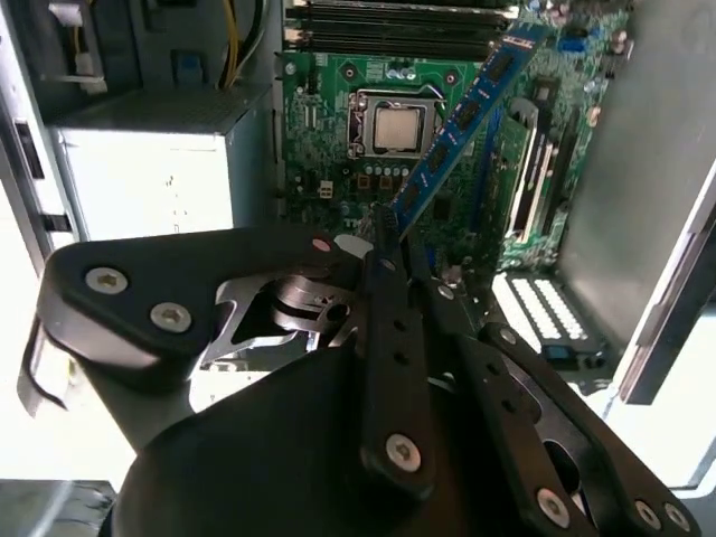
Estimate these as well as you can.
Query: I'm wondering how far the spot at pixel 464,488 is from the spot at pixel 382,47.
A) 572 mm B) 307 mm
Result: B)
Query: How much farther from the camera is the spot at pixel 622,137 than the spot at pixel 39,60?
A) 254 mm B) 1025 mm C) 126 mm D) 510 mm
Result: C)
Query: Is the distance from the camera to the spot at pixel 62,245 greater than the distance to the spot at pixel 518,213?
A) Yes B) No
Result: B)
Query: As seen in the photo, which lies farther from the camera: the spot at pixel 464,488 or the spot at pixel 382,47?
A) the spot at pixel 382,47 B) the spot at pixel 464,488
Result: A)
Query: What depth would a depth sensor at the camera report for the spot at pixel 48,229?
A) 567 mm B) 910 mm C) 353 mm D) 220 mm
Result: D)
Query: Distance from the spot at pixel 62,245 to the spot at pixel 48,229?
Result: 10 mm
